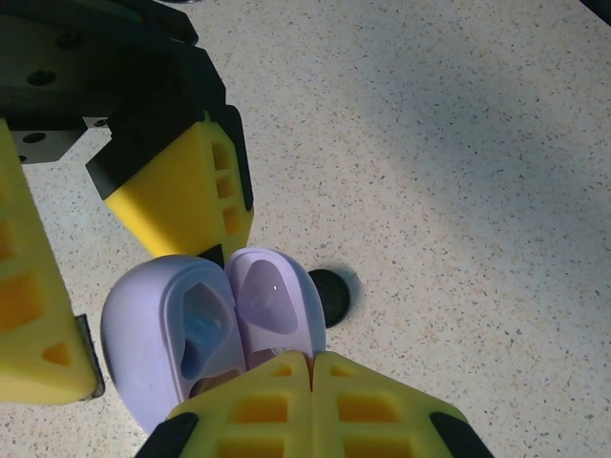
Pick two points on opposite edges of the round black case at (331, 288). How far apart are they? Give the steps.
Actual size ≈ 4.3 cm
Edges: (325, 269), (341, 320)
Size in the image = √((341 - 325)² + (320 - 269)²) = 53 px
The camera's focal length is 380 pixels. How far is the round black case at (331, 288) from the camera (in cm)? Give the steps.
Distance from the camera = focal length × actual size / size in the image = 380 × 4.3 / 53 = 30.8 cm
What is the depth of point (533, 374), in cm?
28.3
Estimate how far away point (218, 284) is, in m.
0.09
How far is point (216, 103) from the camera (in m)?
0.13
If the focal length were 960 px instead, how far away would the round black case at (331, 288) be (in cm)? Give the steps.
Distance from the camera = focal length × actual size / size in the image = 960 × 4.3 / 53 = 77.9 cm
